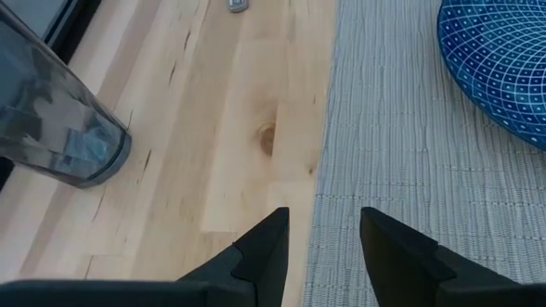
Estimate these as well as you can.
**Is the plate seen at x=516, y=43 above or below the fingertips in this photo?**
In the photo, the plate seen at x=516, y=43 is above the fingertips.

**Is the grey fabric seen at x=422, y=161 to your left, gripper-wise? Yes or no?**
no

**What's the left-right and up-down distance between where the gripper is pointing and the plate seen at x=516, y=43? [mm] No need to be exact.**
Approximately 149 millimetres right and 68 millimetres up.

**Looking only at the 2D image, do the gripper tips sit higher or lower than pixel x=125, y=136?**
In the 2D image, the gripper tips appear lower than pixel x=125, y=136.

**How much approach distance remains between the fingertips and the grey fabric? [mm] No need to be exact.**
Roughly 92 millimetres ahead of the tips.

